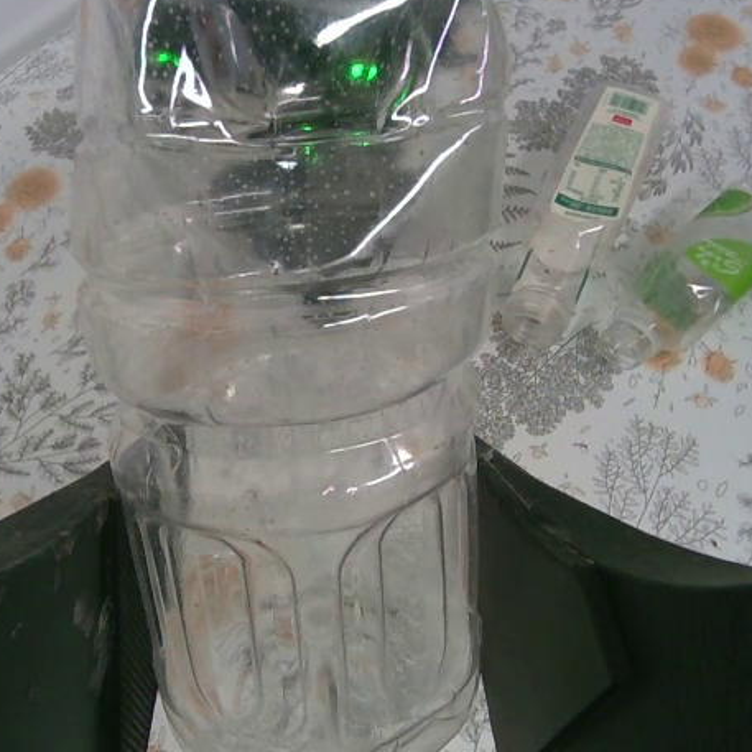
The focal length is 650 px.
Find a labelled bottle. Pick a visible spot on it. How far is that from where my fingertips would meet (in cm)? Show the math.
Where the fingertips would meet: pixel (316, 439), depth ≈ 14.9 cm
Labelled bottle: pixel (714, 262), depth ≈ 38.9 cm
Ahead = object depth − fingertip depth = 38.9 − 14.9 = 24.0 cm
Right of the fingertips ≈ 24.5 cm
Down from the fingertips ≈ -7.7 cm
Distance = √(ahead² + right² + down²) = √(24.0² + 24.5² + (-7.7)²) = 35.2 cm
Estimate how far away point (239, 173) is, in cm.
10.0
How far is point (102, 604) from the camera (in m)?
0.095
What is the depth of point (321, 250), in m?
0.101
